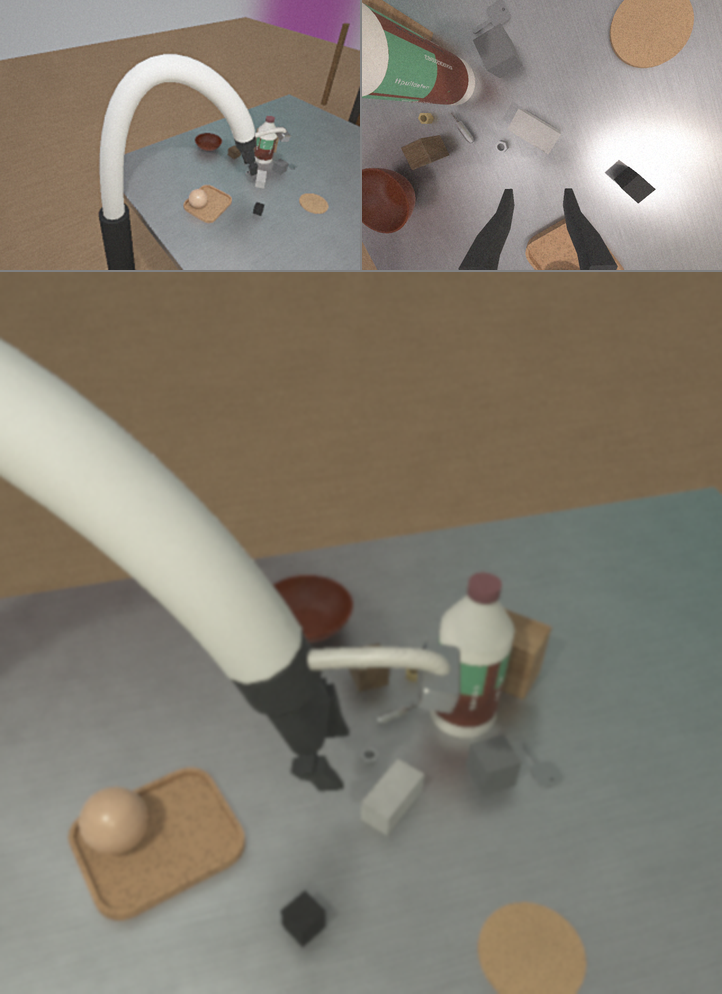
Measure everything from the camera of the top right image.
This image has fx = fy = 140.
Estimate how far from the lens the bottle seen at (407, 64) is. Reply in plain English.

About 11.2 centimetres.

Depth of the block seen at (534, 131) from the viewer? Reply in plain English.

Roughly 17.3 centimetres.

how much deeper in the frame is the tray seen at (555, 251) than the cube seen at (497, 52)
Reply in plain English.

6.5 centimetres, approximately.

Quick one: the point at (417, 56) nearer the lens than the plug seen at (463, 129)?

yes

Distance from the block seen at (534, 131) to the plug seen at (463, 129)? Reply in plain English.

My estimate is 10.7 centimetres.

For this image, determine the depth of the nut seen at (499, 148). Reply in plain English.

Roughly 20.8 centimetres.

